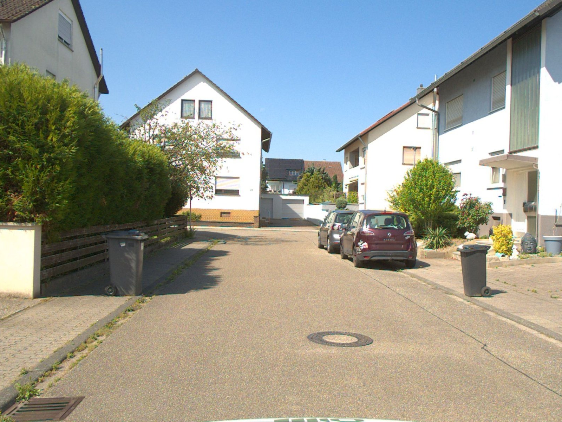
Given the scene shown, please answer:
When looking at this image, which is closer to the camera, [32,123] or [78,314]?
[78,314]

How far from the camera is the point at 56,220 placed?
940 cm

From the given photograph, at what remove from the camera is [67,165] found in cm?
921

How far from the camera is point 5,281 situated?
9043 millimetres

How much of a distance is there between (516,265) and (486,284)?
3364mm

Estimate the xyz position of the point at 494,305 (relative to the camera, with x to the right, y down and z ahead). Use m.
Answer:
(3.72, 1.57, 9.87)

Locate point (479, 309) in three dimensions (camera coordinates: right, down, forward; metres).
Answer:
(3.35, 1.58, 9.53)

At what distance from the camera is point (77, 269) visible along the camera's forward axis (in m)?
11.5

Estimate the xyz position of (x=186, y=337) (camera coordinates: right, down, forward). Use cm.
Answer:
(-116, 148, 695)

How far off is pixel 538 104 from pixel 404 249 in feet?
21.0

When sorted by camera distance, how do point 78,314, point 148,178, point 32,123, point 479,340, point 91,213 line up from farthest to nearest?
point 148,178
point 91,213
point 32,123
point 78,314
point 479,340

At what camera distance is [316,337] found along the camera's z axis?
6.86m

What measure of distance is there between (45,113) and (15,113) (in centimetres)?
46

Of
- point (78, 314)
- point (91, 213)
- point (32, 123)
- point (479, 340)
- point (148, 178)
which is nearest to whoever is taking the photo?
point (479, 340)

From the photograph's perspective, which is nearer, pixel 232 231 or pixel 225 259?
pixel 225 259

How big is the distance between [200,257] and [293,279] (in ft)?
19.5

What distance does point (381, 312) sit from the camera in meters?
8.80

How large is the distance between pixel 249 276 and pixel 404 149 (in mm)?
33860

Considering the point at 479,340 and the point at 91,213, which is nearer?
the point at 479,340

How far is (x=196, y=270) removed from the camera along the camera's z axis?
14.0 meters

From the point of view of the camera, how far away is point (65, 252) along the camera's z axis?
10.6 m

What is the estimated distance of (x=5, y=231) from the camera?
881 cm

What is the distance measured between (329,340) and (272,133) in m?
37.6
